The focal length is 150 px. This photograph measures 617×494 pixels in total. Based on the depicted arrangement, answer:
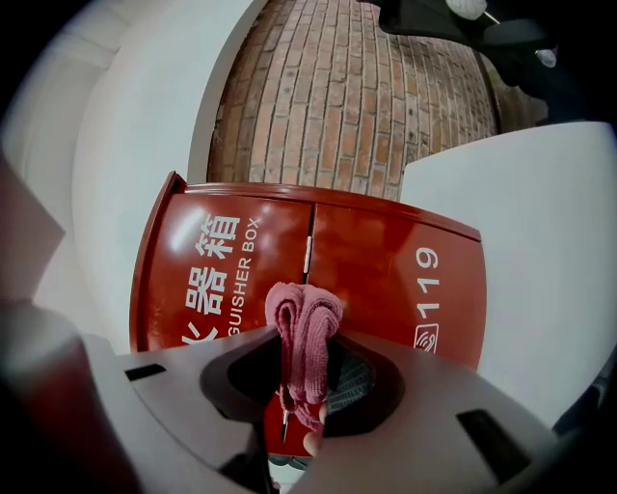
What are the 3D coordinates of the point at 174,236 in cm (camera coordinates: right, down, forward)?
(-15.3, -1.9, 13.6)

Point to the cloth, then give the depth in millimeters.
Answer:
(303, 332), 80 millimeters

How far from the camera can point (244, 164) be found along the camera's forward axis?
44.4cm

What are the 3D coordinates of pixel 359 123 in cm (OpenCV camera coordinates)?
(18.5, -44.7, 38.9)

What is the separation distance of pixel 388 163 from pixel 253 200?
0.512 metres

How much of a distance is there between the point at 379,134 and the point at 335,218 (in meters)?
0.505

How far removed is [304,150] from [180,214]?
1.435 feet

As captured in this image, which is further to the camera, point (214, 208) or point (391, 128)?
point (391, 128)

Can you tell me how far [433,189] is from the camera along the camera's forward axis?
0.972 ft

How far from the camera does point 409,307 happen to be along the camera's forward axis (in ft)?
0.428

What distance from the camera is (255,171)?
1.482 feet

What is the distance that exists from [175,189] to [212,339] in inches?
7.69

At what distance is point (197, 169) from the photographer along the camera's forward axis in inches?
14.08

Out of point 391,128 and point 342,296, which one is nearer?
point 342,296

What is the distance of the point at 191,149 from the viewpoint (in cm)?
30.6

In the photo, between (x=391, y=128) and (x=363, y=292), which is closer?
(x=363, y=292)

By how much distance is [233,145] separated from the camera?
42.1 centimetres

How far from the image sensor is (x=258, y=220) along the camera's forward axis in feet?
0.480
